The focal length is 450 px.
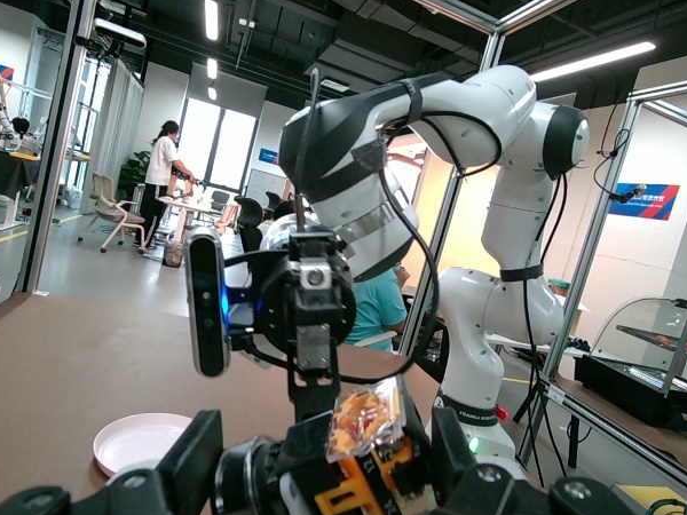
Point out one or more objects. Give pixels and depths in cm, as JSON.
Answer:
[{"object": "switch", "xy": [369, 436], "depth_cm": 13.0}]

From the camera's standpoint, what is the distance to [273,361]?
1.182 feet

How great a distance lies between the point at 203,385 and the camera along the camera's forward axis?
0.952m

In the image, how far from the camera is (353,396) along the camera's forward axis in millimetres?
154

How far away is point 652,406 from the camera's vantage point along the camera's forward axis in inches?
59.15

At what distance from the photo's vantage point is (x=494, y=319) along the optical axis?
773mm

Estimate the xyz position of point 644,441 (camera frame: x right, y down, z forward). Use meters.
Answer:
(0.940, 0.575, 1.350)

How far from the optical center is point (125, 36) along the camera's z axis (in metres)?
1.150

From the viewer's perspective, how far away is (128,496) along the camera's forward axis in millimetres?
105

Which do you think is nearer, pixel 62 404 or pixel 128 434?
pixel 128 434

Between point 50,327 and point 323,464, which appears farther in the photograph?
point 50,327

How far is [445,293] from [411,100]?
1.584 feet

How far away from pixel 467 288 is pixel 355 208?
1.496 feet

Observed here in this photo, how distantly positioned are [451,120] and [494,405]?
1.881ft

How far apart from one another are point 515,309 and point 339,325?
491 mm

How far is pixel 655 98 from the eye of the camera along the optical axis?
5.009 feet

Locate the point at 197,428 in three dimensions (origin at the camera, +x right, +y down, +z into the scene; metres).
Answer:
(-0.047, 0.055, 0.143)

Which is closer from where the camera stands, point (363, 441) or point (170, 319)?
point (363, 441)
